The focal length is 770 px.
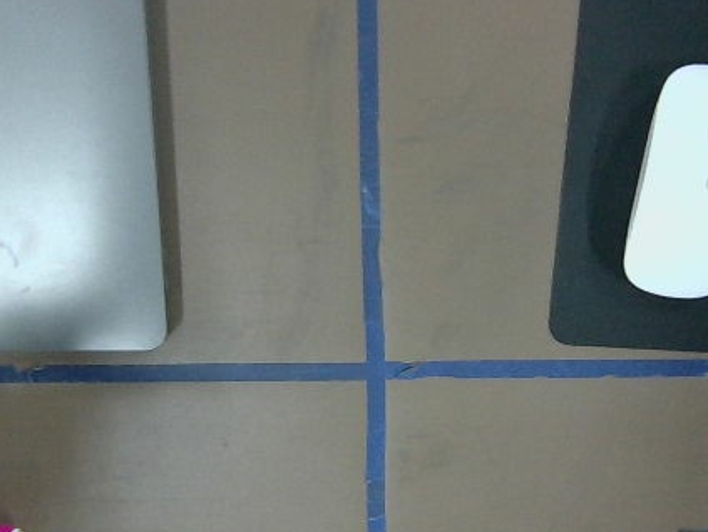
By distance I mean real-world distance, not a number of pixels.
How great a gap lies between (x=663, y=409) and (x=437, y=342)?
0.126 m

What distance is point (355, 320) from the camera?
403 mm

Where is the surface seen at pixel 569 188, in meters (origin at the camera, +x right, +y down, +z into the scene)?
(0.108, -0.039, 0.385)

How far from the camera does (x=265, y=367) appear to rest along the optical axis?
16.13 inches

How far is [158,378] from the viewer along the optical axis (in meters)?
0.413

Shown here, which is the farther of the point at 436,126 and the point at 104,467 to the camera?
the point at 104,467

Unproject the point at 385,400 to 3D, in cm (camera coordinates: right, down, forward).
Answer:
(1.7, 7.2, 41.1)

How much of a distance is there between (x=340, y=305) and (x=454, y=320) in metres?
0.060

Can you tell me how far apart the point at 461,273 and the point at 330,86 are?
0.376 feet

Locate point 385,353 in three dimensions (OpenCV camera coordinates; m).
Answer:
(0.017, 0.046, 0.406)

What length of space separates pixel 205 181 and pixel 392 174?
0.094 metres

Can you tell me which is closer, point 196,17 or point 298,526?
point 196,17

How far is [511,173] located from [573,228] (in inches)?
1.68

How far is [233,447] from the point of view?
0.420 metres

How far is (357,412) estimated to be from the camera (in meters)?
0.413

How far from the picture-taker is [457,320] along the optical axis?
1.314 ft

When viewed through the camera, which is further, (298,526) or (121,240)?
(298,526)

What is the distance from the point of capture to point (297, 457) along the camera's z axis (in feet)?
1.376

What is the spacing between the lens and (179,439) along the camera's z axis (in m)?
0.420

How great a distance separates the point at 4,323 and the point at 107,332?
0.174 ft

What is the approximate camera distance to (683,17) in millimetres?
366
